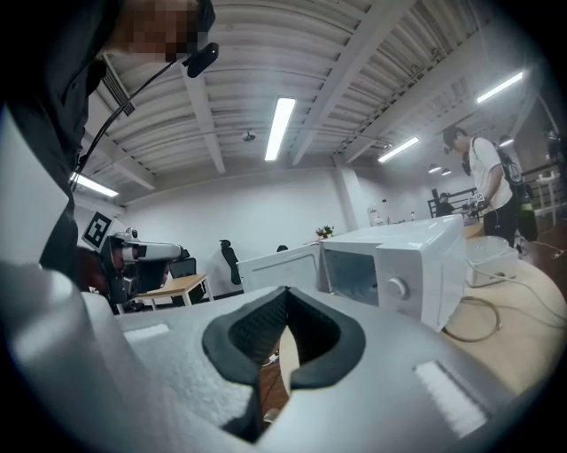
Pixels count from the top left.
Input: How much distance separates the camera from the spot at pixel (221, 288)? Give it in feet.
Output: 8.3
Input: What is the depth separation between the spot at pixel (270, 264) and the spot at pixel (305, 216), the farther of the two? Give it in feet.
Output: 8.6
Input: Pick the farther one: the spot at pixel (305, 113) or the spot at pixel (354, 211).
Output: spot at pixel (354, 211)
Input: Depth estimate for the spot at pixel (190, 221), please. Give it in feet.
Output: 8.2
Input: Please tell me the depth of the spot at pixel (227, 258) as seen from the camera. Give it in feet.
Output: 7.4
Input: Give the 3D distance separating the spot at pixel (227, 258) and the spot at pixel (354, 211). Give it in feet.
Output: 10.2
